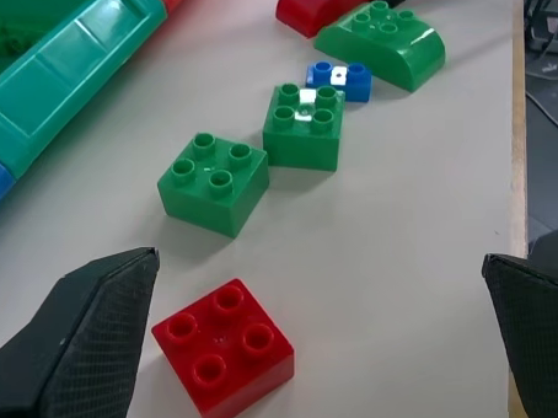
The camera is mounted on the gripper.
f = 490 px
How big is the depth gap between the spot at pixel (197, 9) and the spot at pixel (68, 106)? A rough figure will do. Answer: about 4 in
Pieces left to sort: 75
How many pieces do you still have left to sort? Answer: 75 pieces
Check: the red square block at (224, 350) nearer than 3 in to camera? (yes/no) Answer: no
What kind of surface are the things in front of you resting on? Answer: a white tabletop
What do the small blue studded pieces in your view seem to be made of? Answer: plastic
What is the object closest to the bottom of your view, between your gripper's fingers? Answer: a red toy building brick
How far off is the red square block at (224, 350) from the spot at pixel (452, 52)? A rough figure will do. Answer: about 8 in
